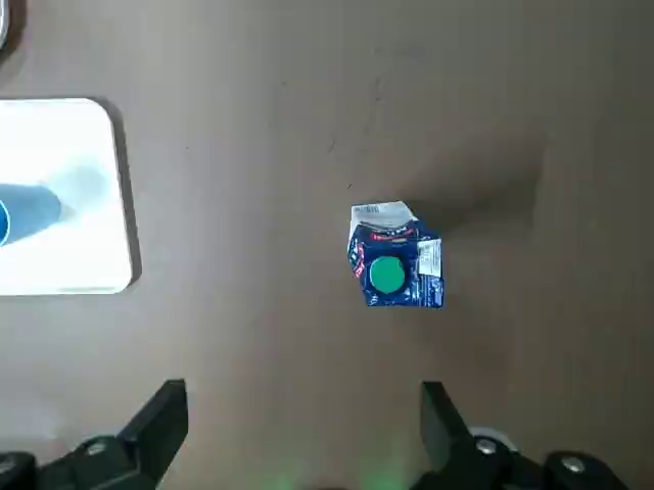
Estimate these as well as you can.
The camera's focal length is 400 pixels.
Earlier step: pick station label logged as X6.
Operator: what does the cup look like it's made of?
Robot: Plastic, by the look of it
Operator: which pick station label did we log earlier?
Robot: The pick station label logged was X6.
Operator: Which is the more distant of the surface at (x=593, y=168) and the milk carton located at (x=395, y=267)? Answer in a sentence.
Robot: Looking at the surface at (x=593, y=168) and the milk carton located at (x=395, y=267), the one further back is the surface at (x=593, y=168).
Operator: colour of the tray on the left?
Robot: White
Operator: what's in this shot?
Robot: A blue and white carton with a green cap stands on a brownish-grey surface, with a blue cup on a white tray to the left and two black gripper fingers at the bottom edge.
